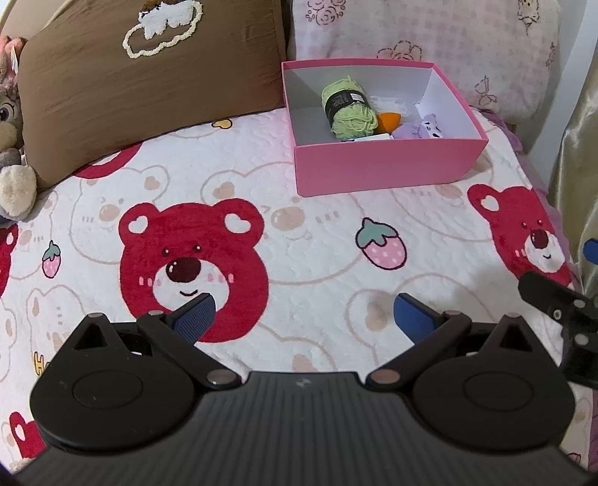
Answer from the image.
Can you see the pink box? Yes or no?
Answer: yes
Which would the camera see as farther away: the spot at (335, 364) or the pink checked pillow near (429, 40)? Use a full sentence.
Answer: Of the pair the spot at (335, 364) and the pink checked pillow near (429, 40), the one farther out is the pink checked pillow near (429, 40).
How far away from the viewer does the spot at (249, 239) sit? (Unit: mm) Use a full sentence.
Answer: The camera sees the spot at (249, 239) at a depth of 333 mm.
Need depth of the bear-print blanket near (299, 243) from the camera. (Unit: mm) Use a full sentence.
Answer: The distance between the lens and the bear-print blanket near (299, 243) is 334 mm.
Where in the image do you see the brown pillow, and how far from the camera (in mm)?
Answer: (149, 82), 340 mm
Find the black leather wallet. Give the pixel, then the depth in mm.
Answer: I can't see the black leather wallet here.
